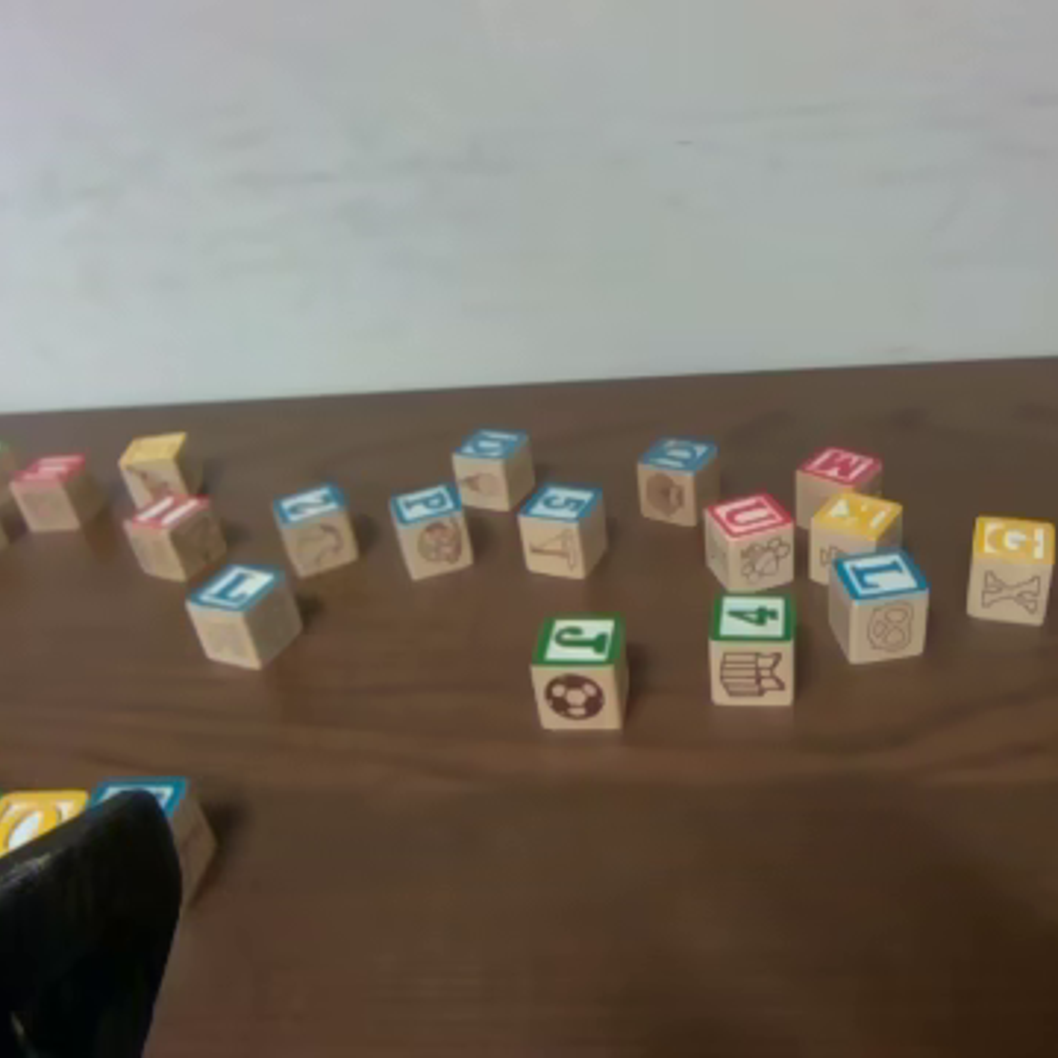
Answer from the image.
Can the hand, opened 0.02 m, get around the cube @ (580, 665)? No.
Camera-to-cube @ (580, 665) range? 0.336 m.
